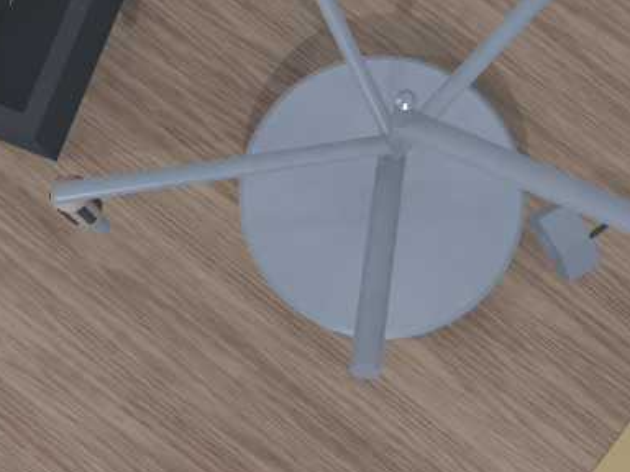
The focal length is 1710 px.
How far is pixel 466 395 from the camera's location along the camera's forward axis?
0.933m

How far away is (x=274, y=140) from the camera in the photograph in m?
0.936

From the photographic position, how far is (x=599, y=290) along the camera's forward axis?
0.940 m

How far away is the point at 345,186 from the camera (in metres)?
0.933

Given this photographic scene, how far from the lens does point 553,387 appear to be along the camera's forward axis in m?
0.934

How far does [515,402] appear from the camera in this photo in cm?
93.3

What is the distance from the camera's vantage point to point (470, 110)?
93.7cm

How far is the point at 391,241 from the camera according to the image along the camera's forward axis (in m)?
0.773
